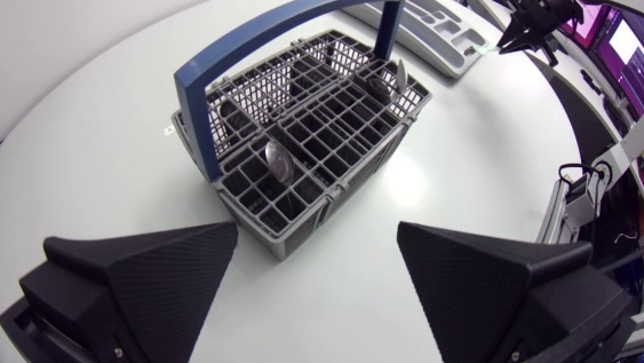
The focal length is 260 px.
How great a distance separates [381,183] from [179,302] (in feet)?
0.960

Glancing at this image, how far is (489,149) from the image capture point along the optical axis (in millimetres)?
382

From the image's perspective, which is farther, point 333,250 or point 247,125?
point 333,250

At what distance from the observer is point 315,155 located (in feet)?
0.683

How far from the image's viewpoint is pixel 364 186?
32.3 centimetres

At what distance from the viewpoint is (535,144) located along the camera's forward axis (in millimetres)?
413

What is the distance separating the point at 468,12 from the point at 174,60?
941 mm

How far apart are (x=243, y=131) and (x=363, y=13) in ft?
1.492

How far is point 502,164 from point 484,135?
0.062 m

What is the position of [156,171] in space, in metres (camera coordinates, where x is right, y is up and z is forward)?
(-0.222, 0.010, 0.297)

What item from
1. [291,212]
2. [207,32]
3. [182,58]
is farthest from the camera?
[207,32]

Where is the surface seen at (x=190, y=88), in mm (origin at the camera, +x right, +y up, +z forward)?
(-62, 43, 105)

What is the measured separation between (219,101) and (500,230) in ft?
1.319

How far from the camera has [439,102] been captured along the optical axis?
413mm

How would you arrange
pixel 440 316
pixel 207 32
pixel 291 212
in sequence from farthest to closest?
1. pixel 207 32
2. pixel 291 212
3. pixel 440 316

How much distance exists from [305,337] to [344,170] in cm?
18.1

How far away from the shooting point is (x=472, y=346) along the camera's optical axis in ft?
0.173

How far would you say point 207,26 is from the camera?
446 millimetres

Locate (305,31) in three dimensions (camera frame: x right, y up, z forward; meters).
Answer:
(-0.032, 0.302, 0.461)

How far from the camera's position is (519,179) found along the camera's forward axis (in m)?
0.363

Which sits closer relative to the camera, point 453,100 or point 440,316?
point 440,316

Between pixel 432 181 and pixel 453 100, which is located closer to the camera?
pixel 432 181

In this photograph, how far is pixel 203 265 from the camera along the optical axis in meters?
0.078
